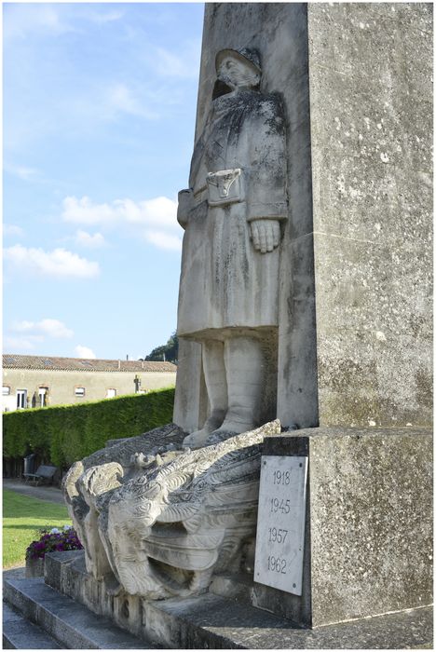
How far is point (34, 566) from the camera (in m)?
6.641
